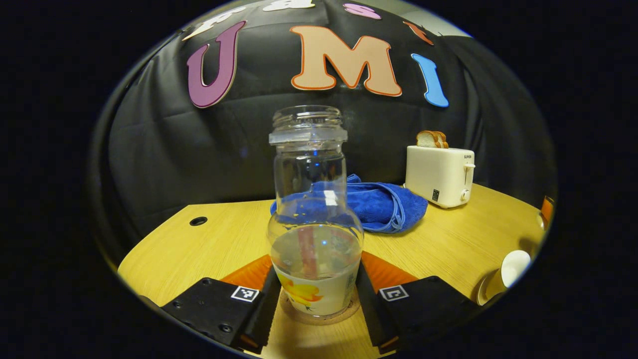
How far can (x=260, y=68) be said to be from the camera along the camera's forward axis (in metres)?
0.312

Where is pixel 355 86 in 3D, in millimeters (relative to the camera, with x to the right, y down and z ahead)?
(104, -315, 369)

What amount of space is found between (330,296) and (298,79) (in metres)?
0.489

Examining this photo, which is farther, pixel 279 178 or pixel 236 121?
pixel 236 121

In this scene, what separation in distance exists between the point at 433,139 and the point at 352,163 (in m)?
0.247

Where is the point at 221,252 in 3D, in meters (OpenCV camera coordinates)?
(-0.167, 0.134, 0.210)

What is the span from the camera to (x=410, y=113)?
1.346 ft

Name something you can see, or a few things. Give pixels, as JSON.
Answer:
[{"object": "clear water bottle", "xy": [314, 214]}, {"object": "teacup", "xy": [513, 262]}, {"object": "round coaster", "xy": [320, 320]}]

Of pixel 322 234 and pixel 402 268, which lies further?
pixel 402 268

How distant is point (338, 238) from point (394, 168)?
0.448 m

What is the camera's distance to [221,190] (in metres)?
0.425

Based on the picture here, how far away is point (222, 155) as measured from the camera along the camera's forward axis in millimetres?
390

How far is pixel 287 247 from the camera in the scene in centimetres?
8.5

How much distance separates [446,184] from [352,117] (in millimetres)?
315

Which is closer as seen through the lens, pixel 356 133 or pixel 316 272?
pixel 316 272

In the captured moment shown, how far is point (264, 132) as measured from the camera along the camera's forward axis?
1.274ft

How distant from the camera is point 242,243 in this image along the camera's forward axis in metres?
0.243

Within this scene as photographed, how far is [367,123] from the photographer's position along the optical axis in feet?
1.350
